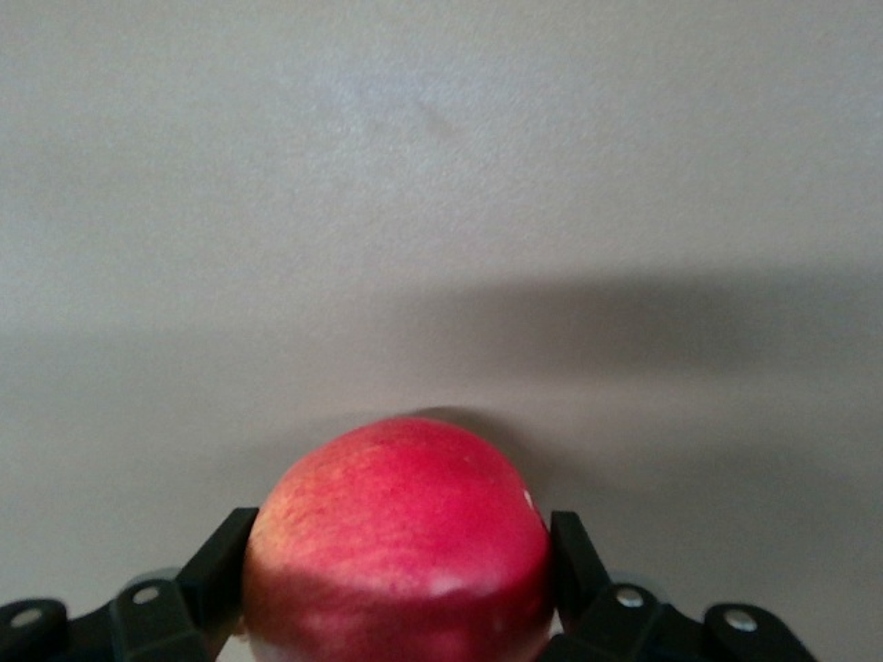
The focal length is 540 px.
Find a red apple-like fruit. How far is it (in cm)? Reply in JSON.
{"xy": [400, 544], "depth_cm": 11.6}
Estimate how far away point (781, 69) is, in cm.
13.6
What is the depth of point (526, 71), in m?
0.145
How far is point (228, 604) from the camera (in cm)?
12.6
